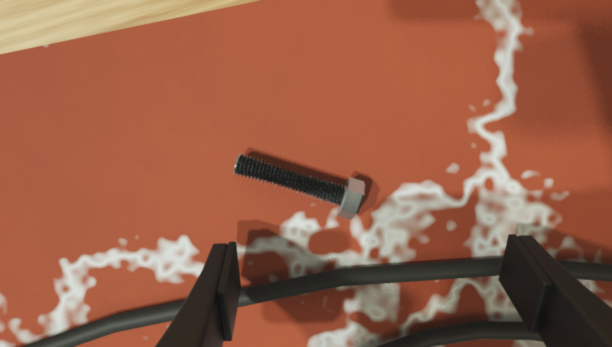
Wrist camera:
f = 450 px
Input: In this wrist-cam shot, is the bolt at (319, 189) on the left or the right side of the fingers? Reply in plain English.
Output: The bolt at (319, 189) lies to the gripper's left.
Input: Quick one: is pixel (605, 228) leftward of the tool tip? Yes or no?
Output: no
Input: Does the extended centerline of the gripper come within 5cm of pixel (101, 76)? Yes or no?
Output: no
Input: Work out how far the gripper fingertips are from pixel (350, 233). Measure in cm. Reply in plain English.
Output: Pixel (350, 233) is located 1.1cm from the end effector's fingertips.
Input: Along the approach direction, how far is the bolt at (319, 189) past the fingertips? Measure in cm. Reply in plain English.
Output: The gripper's remaining advance to be level with the bolt at (319, 189) is 0.8cm.
